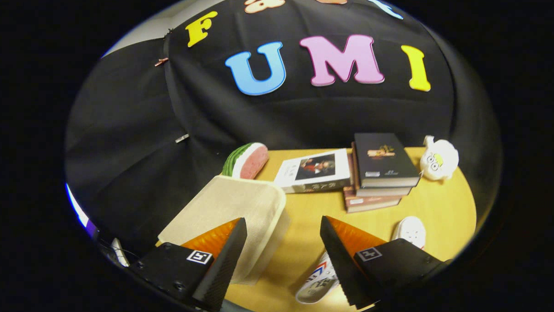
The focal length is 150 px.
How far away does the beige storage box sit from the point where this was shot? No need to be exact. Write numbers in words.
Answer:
Three hundred five millimetres
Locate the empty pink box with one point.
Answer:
Not in view
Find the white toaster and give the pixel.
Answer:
Can't see any white toaster
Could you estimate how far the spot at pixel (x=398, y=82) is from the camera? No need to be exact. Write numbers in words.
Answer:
Four hundred seventy-four millimetres
